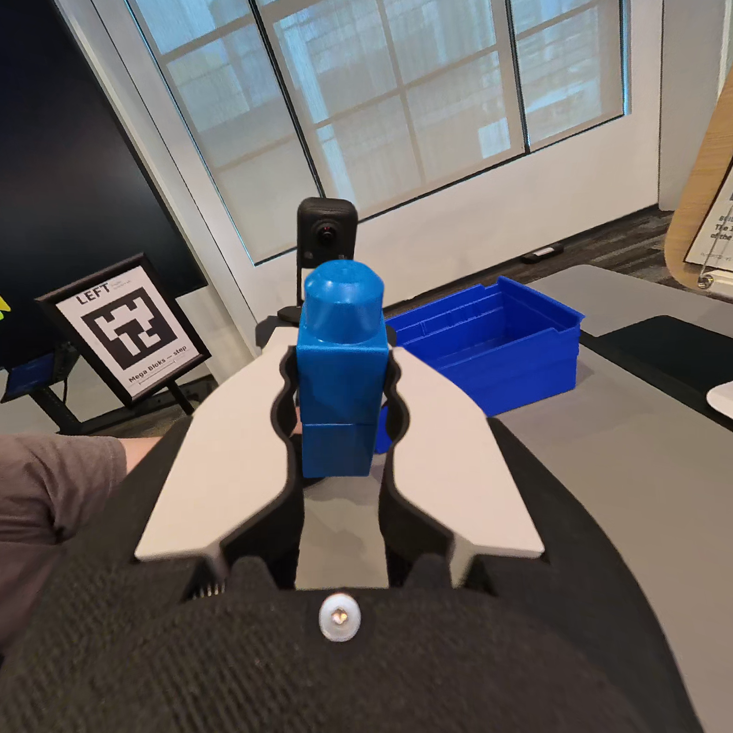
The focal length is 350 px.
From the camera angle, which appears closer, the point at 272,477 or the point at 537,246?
the point at 272,477

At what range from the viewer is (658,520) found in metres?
0.301

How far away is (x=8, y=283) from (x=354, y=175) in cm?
219.9

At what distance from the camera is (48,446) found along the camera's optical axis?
362 mm

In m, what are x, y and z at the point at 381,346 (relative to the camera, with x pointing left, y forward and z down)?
(-0.005, 0.120, -0.006)

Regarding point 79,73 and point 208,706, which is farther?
point 79,73

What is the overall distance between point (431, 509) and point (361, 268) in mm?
79

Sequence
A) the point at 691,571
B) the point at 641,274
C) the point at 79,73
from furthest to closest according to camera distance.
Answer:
1. the point at 641,274
2. the point at 79,73
3. the point at 691,571

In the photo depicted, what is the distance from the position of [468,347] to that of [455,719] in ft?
2.019

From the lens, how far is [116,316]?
2.683 feet

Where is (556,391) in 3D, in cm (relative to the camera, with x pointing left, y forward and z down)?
(-23.7, 46.1, 3.3)

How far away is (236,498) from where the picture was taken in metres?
0.070

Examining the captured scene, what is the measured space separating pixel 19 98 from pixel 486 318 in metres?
1.585

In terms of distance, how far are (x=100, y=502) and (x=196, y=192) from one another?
273.9 centimetres

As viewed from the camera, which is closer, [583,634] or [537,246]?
[583,634]

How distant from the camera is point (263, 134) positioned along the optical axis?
249.3cm

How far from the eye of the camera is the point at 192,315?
8.745 feet

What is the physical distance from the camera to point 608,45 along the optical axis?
2.542 meters

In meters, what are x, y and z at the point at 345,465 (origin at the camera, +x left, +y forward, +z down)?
(0.010, 0.159, 0.045)

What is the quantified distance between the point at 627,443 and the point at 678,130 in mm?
3387

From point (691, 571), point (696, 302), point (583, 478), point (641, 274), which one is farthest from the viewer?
point (641, 274)

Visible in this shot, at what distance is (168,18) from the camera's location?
2.167m

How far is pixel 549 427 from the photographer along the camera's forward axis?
0.424 metres
